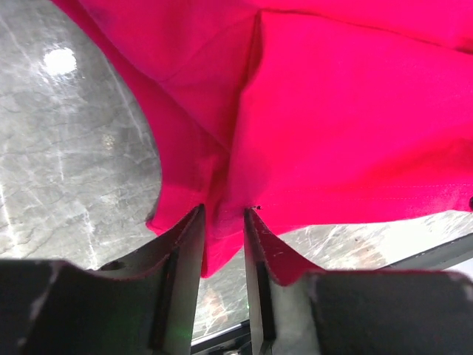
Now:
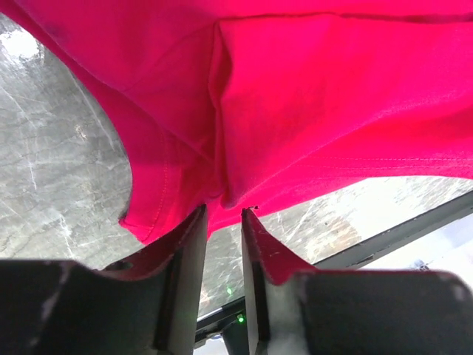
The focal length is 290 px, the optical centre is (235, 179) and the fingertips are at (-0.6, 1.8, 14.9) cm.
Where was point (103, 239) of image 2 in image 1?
[126, 239]
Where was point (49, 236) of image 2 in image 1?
[72, 231]
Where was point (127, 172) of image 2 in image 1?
[154, 168]
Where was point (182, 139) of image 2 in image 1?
[215, 137]
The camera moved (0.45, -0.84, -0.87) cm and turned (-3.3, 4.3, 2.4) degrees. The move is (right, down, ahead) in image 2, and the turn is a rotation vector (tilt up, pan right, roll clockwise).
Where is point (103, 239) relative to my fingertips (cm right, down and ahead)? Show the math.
Same point in image 1: (126, 239)
Lens distortion: small
Corrected for the turn = (126, 239) rotated by (3.3, -4.3, -2.4) degrees = (104, 228)
Shift in y = 228 − 239 = -11 px
Pixels from centre = 228 − 179 = 49 px
Depth = (focal length × move down − pixels from centre × move ahead) / shift = (290 × (-0.84) − 49 × (-0.87)) / (-11) = (-243.6 − (-42.63)) / (-11) = -200.97 / (-11) = 18.3 cm
Right of the camera = (x − centre x) × depth / focal length = (103 − 235) × 18.3 / 290 = -8.3 cm
Down from the camera = (y − centre y) × depth / focal length = (239 − 179) × 18.3 / 290 = 3.8 cm
Offset = (right, down, depth) − fingertips = (-8.3, 3.8, 18.3) − (-0.6, 1.8, 14.9) = (-7.7, 2.0, 3.4) cm
Between the fingers? no
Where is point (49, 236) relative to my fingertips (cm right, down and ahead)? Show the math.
Same point in image 1: (72, 231)
Lens distortion: small
Corrected for the turn = (72, 231) rotated by (3.3, -4.3, -2.4) degrees = (46, 223)
Shift in y = 223 − 236 = -13 px
Pixels from centre = 223 − 179 = 44 px
Depth = (focal length × move down − pixels from centre × move ahead) / shift = (290 × (-0.84) − 44 × (-0.87)) / (-13) = (-243.6 − (-38.28)) / (-13) = -205.32 / (-13) = 15.8 cm
Right of the camera = (x − centre x) × depth / focal length = (49 − 235) × 15.8 / 290 = -10.1 cm
Down from the camera = (y − centre y) × depth / focal length = (236 − 179) × 15.8 / 290 = 3.1 cm
Offset = (right, down, depth) − fingertips = (-10.1, 3.1, 15.8) − (-0.6, 1.8, 14.9) = (-9.5, 1.3, 0.9) cm
Between the fingers? no
